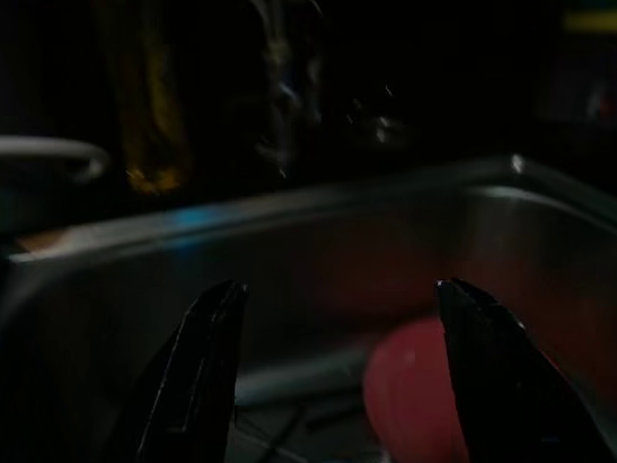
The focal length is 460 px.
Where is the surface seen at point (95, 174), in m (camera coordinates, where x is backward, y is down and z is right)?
(-0.394, -0.049, -0.182)

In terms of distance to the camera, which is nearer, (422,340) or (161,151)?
(161,151)

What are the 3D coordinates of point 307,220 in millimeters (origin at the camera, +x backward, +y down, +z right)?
(-422, -10, -1)

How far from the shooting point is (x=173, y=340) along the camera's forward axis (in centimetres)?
8.6

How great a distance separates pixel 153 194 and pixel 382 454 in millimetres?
311

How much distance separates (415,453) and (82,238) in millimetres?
339

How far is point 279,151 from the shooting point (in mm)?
448

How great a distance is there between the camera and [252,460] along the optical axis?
41.6cm

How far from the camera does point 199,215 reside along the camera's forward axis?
0.403 meters

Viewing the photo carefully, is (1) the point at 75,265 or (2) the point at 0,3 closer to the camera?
(2) the point at 0,3

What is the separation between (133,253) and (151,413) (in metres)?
0.329

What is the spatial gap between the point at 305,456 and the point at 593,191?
0.364m

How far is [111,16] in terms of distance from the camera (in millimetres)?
324

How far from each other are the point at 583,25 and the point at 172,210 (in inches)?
18.56

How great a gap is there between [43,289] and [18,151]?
0.336ft

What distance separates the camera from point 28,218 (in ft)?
1.154

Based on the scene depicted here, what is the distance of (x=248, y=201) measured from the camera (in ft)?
1.375

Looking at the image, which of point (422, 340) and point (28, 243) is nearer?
point (28, 243)

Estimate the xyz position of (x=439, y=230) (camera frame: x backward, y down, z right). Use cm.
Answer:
(-47.4, -0.1, 13.6)

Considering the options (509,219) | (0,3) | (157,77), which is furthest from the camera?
(509,219)

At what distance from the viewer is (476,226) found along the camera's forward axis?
47.3 centimetres

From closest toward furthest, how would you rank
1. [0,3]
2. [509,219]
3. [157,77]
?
[0,3] < [157,77] < [509,219]

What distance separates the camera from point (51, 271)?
13.82 inches
